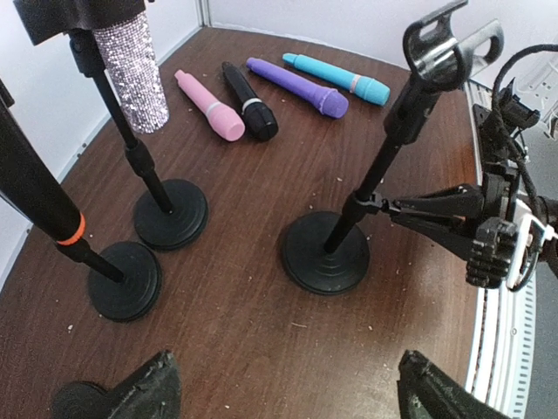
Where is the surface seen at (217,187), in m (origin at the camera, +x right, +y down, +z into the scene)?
(-0.101, -0.046, 0.420)

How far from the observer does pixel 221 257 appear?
1.215ft

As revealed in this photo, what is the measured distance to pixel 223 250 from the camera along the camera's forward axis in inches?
14.74

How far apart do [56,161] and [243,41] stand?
499mm

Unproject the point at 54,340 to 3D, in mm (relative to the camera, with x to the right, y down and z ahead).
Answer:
(-323, 168, 297)

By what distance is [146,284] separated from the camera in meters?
0.33

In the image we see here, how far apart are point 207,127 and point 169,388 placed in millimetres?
457

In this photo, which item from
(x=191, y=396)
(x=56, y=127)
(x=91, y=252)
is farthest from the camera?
(x=56, y=127)

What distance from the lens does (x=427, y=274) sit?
0.37 m

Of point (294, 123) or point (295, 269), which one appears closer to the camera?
point (295, 269)

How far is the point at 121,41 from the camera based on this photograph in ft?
0.49

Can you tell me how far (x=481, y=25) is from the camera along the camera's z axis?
480 millimetres

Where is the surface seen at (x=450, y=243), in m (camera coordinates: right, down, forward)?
(0.131, 0.020, 0.210)

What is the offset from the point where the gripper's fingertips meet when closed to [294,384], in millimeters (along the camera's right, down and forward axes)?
(8, 137, 208)

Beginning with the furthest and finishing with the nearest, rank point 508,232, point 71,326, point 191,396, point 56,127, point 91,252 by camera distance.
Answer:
point 56,127 → point 71,326 → point 191,396 → point 91,252 → point 508,232

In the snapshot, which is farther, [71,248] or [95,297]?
[95,297]

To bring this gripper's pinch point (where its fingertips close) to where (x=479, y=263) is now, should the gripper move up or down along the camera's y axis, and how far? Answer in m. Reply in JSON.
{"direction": "up", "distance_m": 0.029}

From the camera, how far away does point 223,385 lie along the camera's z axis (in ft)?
0.97

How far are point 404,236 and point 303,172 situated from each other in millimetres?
177

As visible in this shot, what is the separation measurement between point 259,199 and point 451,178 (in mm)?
328

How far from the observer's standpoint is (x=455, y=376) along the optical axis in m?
0.30

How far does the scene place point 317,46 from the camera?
2.036 ft

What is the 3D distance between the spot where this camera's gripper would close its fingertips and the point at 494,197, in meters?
0.19

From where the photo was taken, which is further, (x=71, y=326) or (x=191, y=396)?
(x=71, y=326)

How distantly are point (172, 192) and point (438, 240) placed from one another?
1.109 feet

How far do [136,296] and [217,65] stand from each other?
19.52 inches

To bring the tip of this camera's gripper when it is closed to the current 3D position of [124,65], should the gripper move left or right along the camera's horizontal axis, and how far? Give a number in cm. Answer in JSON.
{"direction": "left", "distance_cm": 11.5}
